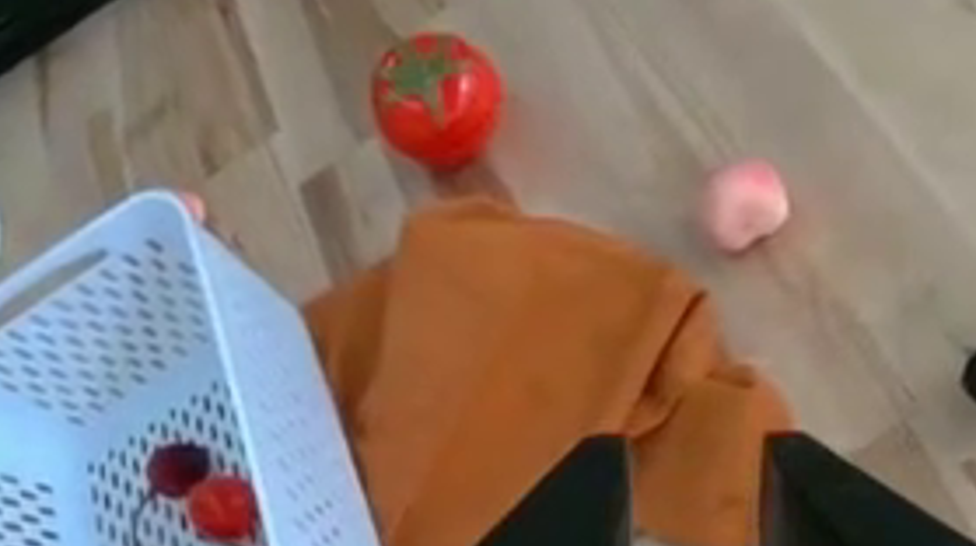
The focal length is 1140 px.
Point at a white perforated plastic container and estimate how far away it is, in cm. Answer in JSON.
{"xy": [131, 348], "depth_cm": 45.8}
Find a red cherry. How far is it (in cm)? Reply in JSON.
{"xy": [176, 470], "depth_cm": 43.4}
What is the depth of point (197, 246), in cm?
38.6
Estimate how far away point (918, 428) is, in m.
0.36
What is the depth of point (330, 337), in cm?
45.9
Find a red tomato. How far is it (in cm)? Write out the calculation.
Pixel: (432, 89)
Opposite edges: (406, 155), (464, 39)
Apparent size = sqrt((464 - 406)**2 + (155 - 39)**2) = 130 px
Physical size ~ 5.3 cm
Depth = focal length * physical size / apparent size = 1140 * 5.3 / 130 = 46.5 cm
